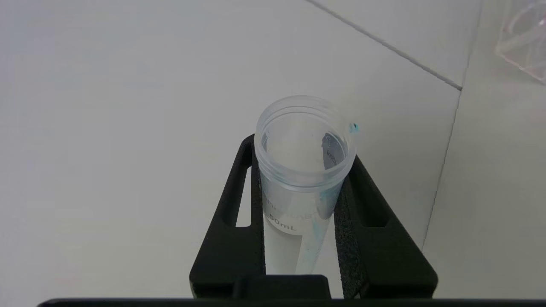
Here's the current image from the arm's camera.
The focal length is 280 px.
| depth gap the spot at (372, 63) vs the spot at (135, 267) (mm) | 93 |
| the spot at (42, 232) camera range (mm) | 240 |
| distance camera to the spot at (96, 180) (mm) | 256 |
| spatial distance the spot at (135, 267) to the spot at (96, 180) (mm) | 89 |
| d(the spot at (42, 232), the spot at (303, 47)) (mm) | 321 |
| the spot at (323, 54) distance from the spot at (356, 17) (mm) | 72 |
